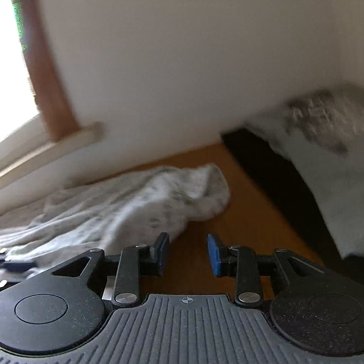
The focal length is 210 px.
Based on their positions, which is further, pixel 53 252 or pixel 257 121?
pixel 257 121

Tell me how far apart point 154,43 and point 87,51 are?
120 mm

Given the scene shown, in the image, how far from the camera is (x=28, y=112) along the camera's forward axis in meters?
0.44

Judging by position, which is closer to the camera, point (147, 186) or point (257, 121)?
point (147, 186)

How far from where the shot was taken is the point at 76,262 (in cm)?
7.4

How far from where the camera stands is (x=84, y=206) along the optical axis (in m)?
0.31

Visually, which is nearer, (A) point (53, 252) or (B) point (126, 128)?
(A) point (53, 252)

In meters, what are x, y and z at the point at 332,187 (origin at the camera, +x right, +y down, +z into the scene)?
(0.148, 0.004, 0.169)

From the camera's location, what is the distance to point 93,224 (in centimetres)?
26.6

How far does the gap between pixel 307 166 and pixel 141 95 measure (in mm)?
284

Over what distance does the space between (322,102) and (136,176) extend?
13.85 inches

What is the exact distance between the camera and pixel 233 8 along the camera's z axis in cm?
26.9

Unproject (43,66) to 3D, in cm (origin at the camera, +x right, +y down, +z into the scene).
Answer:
(-25.6, -21.4, 28.0)

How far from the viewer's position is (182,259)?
0.19 meters

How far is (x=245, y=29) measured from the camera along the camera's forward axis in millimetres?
291

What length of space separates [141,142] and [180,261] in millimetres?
257

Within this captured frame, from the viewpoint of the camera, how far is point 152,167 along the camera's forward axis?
1.274 ft
